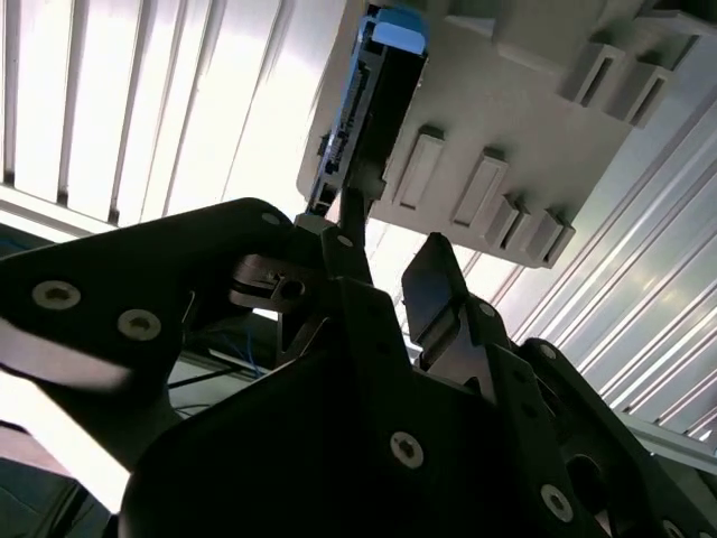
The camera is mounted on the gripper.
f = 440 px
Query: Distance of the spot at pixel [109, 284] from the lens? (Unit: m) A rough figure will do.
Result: 0.07 m
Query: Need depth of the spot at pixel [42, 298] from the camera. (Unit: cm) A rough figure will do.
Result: 7 cm
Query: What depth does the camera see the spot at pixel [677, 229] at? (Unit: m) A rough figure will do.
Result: 0.34 m
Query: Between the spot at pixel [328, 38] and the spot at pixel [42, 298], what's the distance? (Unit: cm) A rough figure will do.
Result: 26 cm
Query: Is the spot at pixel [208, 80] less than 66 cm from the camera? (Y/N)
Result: Y
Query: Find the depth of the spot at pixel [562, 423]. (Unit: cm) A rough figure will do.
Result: 10 cm
